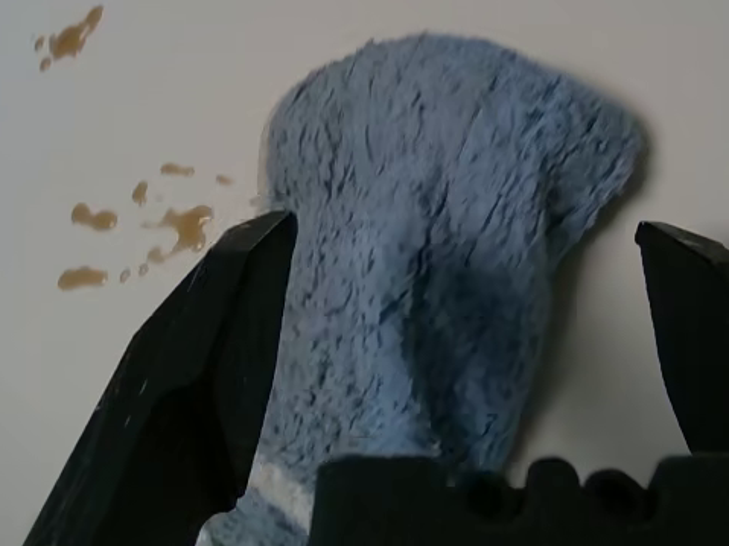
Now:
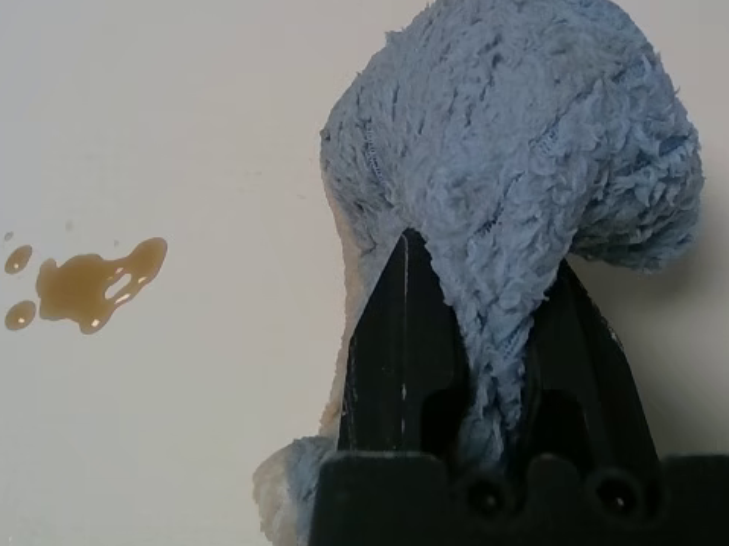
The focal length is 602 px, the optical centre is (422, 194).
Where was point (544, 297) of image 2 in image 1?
on the gripper
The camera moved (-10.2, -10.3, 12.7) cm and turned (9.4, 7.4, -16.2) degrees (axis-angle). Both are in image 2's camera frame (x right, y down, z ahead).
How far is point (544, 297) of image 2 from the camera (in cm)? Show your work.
In image 1: it moves with the camera, so can't triangulate
Depth ≈ 8.6 cm
